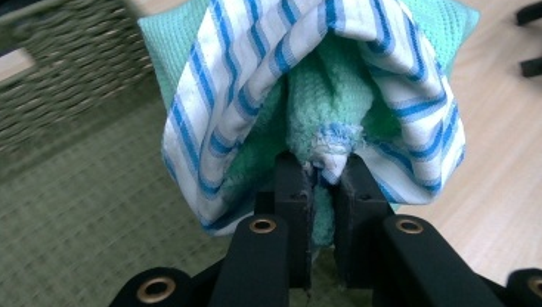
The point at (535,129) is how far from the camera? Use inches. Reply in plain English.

The distance from the camera to the point at (535,129) is 13.5 in.

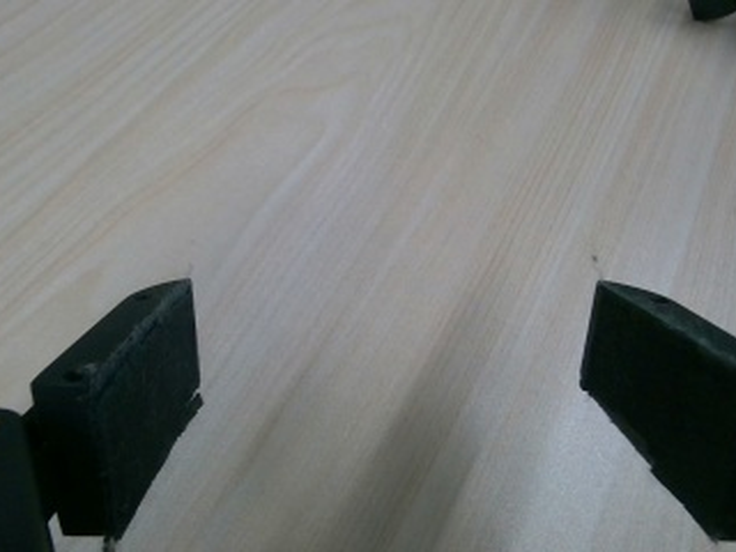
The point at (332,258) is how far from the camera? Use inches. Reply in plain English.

The distance from the camera to the point at (332,258) is 6.0 in.

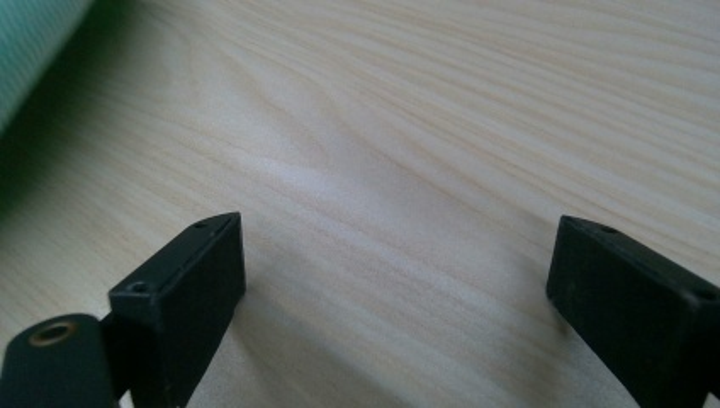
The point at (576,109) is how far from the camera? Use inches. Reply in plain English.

The distance from the camera to the point at (576,109) is 5.3 in.

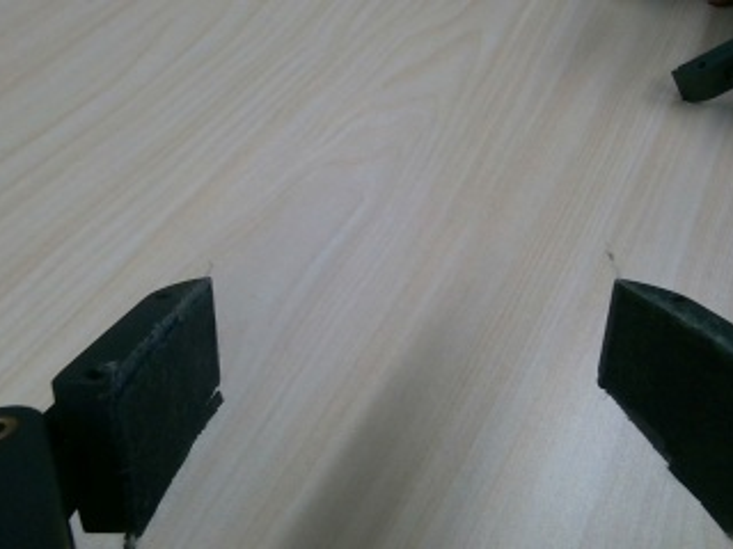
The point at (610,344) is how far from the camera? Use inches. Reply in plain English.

The distance from the camera to the point at (610,344) is 3.6 in.

